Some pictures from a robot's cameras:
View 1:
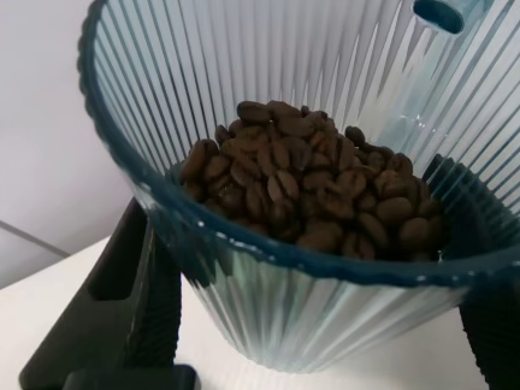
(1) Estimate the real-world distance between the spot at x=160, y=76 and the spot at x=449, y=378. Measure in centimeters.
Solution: 18.3
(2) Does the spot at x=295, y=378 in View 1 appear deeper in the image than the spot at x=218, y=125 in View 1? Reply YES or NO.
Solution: YES
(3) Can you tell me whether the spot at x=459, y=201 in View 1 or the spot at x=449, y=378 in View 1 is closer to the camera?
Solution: spot at x=459, y=201 in View 1
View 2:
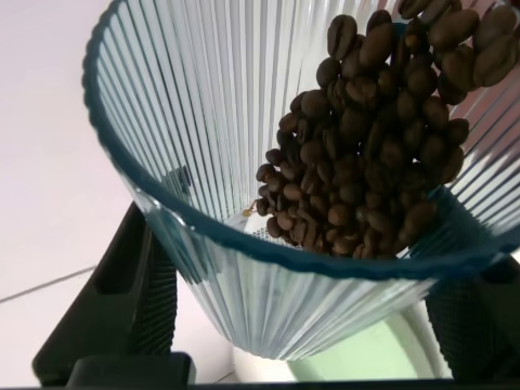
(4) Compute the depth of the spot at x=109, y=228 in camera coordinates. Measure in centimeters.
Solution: 42.8
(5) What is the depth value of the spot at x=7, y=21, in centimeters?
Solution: 28.5
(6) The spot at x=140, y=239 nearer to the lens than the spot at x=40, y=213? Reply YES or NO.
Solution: YES
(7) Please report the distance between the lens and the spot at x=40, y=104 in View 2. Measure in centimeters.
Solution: 32.5
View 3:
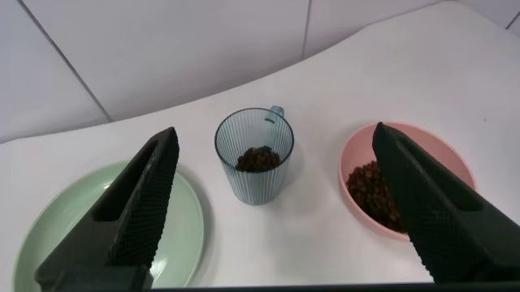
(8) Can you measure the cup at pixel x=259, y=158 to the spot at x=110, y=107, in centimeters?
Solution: 30.0
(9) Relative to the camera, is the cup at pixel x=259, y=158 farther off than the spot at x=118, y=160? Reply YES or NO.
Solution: NO
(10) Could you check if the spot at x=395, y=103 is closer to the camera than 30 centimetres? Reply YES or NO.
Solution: NO
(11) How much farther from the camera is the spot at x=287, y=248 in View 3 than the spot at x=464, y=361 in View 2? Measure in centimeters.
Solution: 23.8
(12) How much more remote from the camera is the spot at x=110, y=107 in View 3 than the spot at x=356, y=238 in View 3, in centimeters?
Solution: 13.8
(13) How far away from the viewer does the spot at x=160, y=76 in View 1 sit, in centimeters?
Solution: 9.7
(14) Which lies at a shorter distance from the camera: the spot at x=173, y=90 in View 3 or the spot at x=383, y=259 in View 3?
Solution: spot at x=383, y=259 in View 3
